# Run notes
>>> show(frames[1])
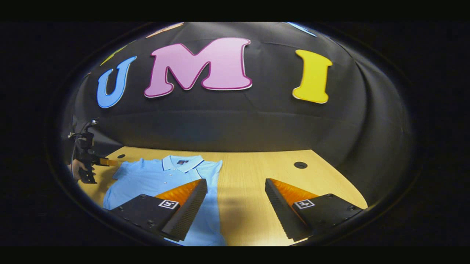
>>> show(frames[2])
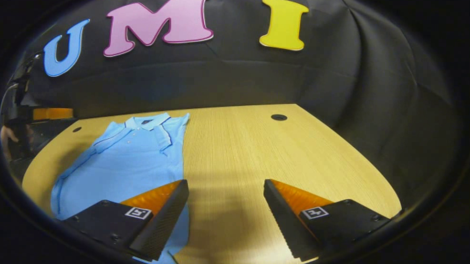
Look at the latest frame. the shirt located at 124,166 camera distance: 253 mm
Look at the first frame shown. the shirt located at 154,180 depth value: 279 mm
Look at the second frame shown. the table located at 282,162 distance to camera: 288 mm
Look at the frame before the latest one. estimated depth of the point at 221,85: 298 mm
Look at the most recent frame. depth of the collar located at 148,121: 462 mm
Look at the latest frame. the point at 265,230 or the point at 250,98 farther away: the point at 250,98
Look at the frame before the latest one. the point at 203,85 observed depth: 293 mm
